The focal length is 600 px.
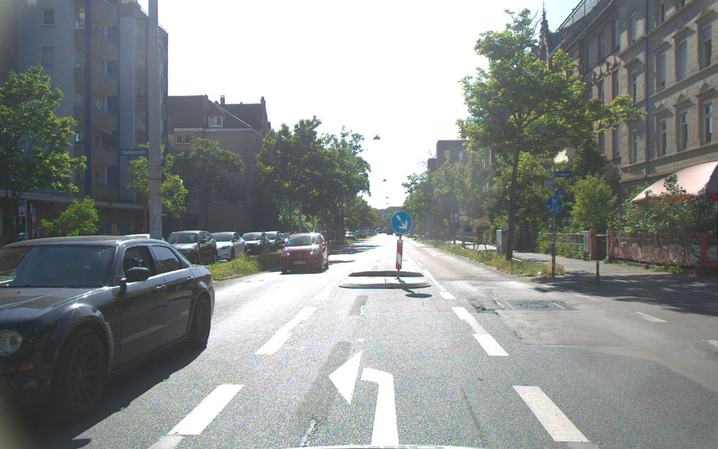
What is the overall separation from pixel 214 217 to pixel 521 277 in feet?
190

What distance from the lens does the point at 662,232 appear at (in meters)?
21.2

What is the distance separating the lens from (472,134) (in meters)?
23.6

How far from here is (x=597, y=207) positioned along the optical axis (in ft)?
107

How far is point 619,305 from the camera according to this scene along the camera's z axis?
38.3 ft

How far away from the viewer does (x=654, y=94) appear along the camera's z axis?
35.0 metres

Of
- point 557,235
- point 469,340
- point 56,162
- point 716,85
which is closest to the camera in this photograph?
point 469,340

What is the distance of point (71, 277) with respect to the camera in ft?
23.8

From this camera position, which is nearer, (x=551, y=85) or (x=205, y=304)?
(x=205, y=304)

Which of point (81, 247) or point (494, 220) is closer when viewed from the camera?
point (81, 247)

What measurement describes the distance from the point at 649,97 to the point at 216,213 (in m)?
51.3

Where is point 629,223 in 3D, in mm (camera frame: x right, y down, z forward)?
(11066, 125, 25227)

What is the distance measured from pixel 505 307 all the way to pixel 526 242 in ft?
105

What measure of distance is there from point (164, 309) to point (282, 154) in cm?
3124

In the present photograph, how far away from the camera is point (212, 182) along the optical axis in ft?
203

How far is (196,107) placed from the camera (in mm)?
76276

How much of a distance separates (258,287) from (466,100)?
13923mm

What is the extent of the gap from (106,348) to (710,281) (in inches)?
638

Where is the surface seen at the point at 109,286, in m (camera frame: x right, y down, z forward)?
(-2.45, 0.60, 5.79)

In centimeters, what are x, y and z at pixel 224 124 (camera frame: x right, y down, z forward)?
(-1705, -1108, 7318)

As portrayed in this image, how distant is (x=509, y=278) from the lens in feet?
63.4

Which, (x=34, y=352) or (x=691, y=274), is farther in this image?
(x=691, y=274)

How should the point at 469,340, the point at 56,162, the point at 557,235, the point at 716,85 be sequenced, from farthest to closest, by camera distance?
the point at 557,235 → the point at 56,162 → the point at 716,85 → the point at 469,340
